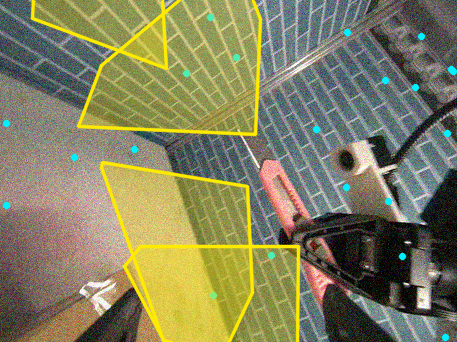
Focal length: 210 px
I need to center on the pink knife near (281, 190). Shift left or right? right
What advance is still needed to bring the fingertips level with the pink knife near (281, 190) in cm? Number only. 10.3
